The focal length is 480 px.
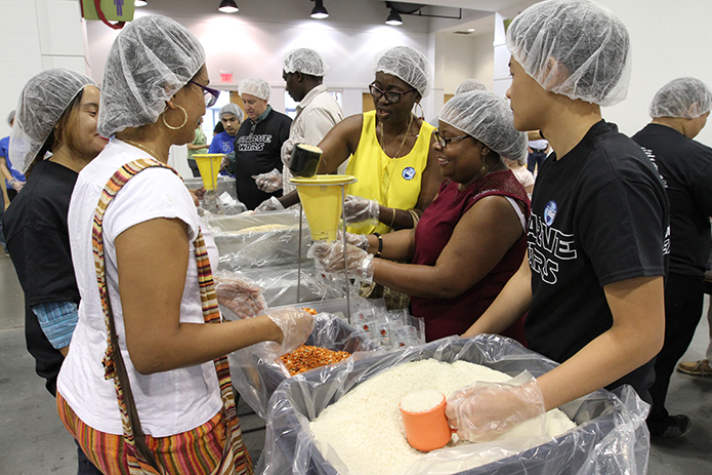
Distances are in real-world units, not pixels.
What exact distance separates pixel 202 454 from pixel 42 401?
100 inches

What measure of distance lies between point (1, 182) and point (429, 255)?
6166mm

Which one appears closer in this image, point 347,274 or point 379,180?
point 347,274

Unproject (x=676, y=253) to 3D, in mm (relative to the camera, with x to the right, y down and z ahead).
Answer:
(1532, 78, 2297)

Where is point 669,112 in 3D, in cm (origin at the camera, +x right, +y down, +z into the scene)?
(168, -67, 258)

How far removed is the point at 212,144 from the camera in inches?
219

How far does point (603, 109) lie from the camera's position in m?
5.39

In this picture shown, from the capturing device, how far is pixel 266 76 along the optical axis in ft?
33.4

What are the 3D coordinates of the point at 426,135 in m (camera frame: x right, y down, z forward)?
(0.31, -0.45, 2.13)

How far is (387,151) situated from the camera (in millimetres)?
2174

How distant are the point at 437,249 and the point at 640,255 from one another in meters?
0.88

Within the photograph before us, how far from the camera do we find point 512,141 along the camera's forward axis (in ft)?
5.30

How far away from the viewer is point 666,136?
2.33 meters

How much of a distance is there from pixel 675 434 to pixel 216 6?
10026 mm

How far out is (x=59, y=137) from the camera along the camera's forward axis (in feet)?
5.09

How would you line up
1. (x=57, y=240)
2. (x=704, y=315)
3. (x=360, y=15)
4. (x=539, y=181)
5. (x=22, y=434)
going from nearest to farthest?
(x=539, y=181) < (x=57, y=240) < (x=22, y=434) < (x=704, y=315) < (x=360, y=15)

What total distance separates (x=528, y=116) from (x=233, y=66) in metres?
9.87

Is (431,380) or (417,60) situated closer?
(431,380)

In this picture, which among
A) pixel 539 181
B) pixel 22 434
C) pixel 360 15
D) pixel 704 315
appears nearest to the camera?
pixel 539 181

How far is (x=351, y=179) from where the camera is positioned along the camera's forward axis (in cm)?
139

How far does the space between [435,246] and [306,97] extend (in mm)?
1777

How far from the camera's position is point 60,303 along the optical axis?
1.33m

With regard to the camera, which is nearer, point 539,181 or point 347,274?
point 539,181
